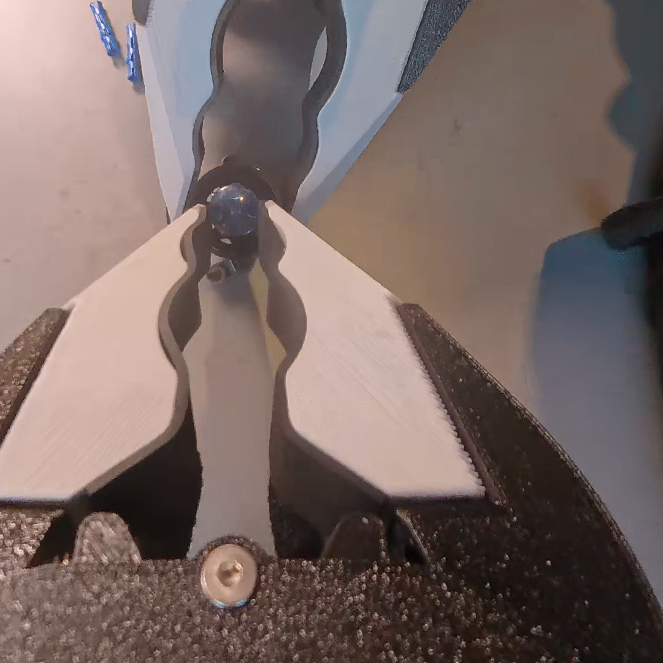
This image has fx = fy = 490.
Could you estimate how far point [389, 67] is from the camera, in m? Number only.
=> 0.137
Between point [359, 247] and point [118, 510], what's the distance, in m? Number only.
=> 0.145
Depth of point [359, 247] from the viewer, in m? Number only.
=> 0.194
